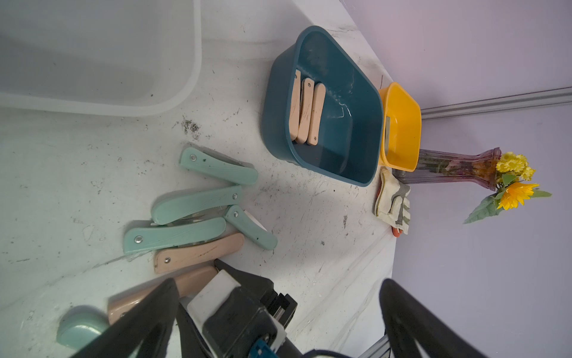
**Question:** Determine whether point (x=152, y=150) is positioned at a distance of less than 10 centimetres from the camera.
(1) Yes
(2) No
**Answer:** (2) No

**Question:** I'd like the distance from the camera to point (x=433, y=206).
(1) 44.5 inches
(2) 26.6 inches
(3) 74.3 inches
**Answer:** (2) 26.6 inches

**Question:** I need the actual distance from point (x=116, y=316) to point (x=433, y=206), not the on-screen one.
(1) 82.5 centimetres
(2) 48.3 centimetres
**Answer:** (1) 82.5 centimetres

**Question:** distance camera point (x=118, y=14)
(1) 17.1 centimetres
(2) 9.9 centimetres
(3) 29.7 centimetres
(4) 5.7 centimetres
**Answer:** (1) 17.1 centimetres

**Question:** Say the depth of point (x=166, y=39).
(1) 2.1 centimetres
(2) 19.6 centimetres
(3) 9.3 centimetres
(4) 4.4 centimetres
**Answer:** (2) 19.6 centimetres

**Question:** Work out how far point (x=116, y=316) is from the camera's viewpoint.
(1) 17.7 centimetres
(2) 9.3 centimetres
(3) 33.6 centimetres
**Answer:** (1) 17.7 centimetres

